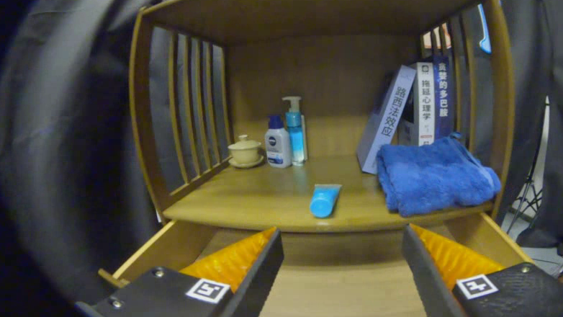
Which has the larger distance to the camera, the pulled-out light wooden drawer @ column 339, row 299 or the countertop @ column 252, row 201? countertop
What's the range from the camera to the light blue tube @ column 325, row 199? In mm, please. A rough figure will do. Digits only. 314
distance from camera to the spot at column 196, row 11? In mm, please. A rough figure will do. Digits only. 312
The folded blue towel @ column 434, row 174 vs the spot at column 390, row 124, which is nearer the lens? folded blue towel @ column 434, row 174
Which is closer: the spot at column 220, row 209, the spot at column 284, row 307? spot at column 284, row 307
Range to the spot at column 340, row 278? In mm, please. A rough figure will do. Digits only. 328
